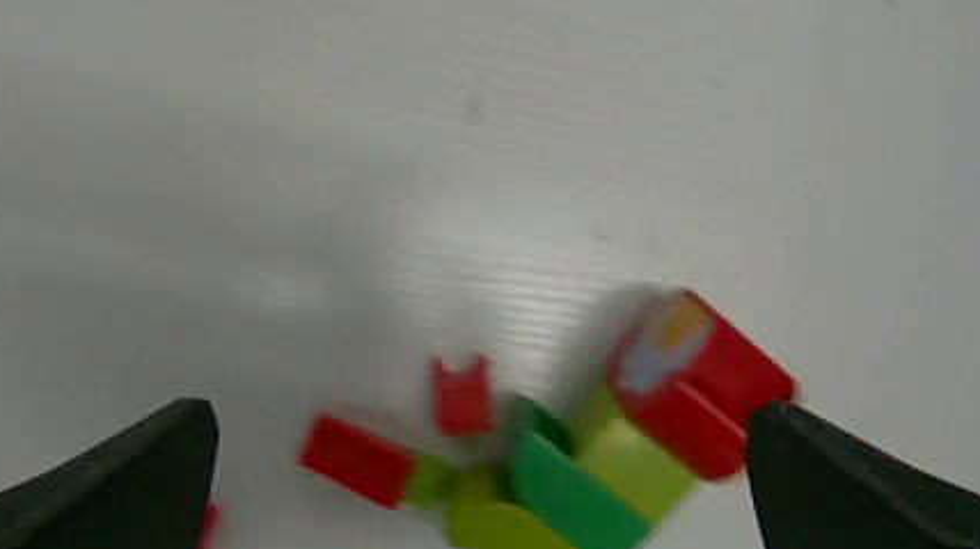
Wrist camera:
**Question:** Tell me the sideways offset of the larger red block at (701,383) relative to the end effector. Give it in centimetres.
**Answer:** right 6 cm

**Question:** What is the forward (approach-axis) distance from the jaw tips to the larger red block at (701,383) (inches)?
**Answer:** 2 in

